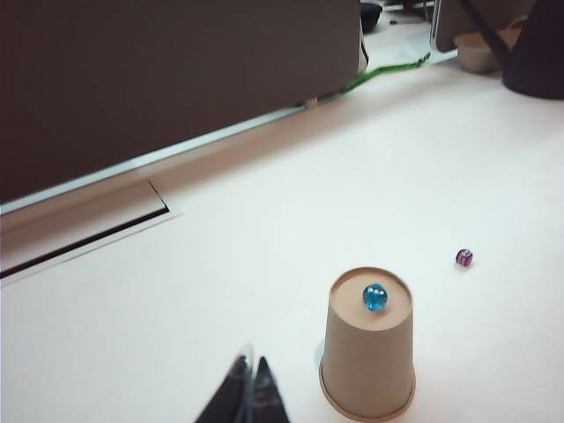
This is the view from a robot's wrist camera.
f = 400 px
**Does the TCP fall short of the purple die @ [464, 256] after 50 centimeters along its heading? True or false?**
false

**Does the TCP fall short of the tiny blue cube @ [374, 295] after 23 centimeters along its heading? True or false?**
false

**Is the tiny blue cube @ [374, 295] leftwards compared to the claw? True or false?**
false

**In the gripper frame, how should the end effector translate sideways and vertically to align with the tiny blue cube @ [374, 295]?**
right by 6.1 centimeters; down by 8.7 centimeters

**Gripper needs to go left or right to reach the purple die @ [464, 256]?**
right

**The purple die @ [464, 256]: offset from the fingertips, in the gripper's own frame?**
right by 17.5 centimeters; down by 14.4 centimeters; forward by 25.4 centimeters

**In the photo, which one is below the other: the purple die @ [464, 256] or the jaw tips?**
the jaw tips

